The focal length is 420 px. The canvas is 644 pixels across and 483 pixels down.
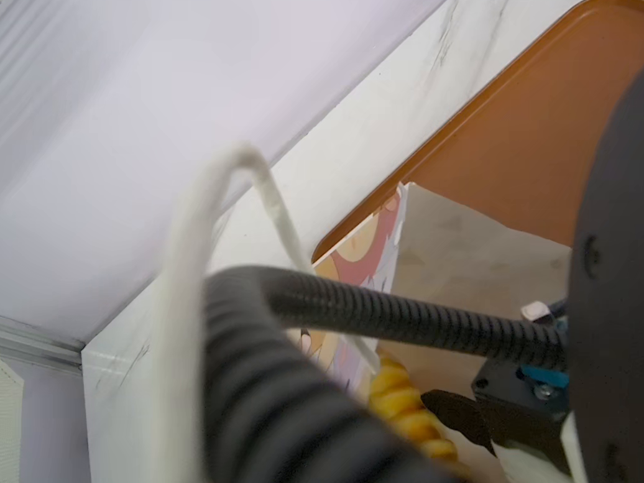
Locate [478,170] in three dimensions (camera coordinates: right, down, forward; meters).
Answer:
(0.145, -0.062, 0.391)

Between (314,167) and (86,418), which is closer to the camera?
(314,167)

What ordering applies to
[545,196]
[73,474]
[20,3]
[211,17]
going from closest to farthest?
[545,196], [20,3], [211,17], [73,474]

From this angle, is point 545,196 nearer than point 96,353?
Yes

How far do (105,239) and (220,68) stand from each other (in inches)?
10.24

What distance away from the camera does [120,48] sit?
1.415 ft

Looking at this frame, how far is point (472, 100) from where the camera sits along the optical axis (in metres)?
0.42

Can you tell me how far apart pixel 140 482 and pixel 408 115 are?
48.3cm

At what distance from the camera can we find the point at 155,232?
580 mm

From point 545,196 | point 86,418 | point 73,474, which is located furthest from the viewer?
point 86,418

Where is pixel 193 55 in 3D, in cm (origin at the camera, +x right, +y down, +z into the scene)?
(-14.2, -19.1, 46.4)

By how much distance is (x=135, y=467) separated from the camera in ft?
1.54

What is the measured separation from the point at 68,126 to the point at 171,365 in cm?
48.7

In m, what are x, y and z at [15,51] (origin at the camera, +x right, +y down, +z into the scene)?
(-0.290, -0.168, 0.396)

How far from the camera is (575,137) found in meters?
0.36

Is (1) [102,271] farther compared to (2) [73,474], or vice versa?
(1) [102,271]

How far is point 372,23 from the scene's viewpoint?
525 mm

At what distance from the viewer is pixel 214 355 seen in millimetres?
62

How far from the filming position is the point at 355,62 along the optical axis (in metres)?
0.55

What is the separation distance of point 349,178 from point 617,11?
0.29 metres

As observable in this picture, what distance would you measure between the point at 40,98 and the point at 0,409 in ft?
0.93

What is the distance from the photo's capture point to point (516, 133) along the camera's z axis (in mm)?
388

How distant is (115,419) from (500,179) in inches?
20.11
